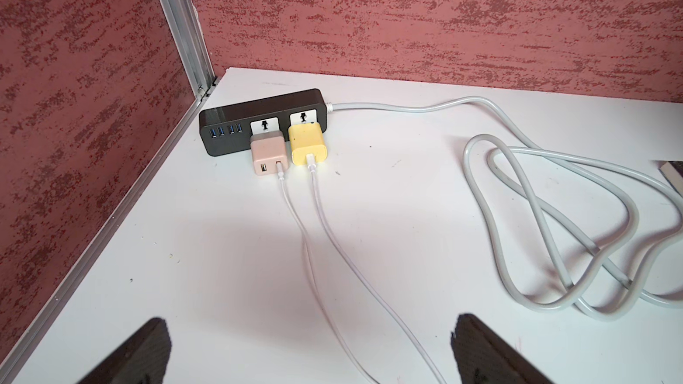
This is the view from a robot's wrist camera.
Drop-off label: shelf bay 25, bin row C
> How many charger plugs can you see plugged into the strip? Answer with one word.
Two
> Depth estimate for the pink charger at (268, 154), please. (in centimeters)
34.1
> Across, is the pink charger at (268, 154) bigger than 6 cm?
No.
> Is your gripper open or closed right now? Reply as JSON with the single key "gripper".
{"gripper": "open"}
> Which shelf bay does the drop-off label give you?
Shelf bay 25
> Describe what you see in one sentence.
A black power strip with two chargers plugged in sits on a white surface, with its long pale cord looped to the right and reddish patterned walls behind and to the left.
